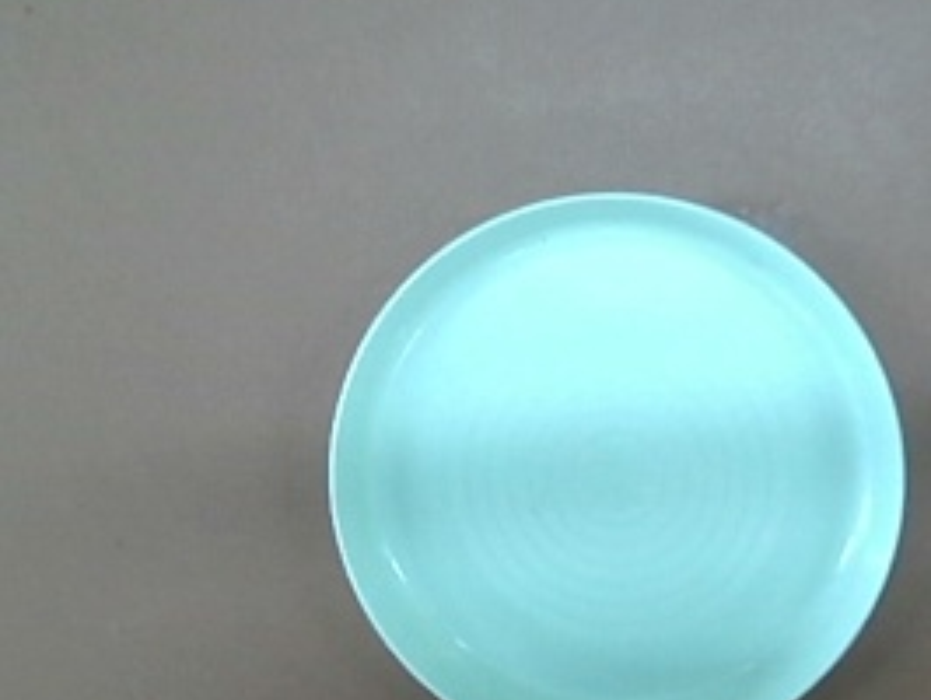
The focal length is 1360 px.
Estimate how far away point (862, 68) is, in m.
0.42
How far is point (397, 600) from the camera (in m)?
0.45
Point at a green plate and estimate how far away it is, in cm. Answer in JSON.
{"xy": [621, 453], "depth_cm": 44.5}
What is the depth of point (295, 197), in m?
0.43
